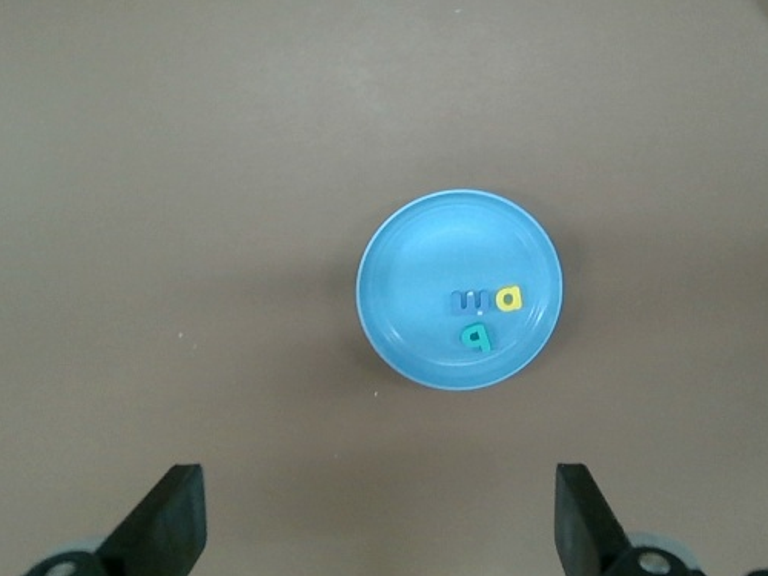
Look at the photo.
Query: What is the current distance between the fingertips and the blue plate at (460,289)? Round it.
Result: around 0.43 m
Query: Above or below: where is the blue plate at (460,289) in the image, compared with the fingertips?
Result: above
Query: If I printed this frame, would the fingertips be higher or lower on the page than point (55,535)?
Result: higher
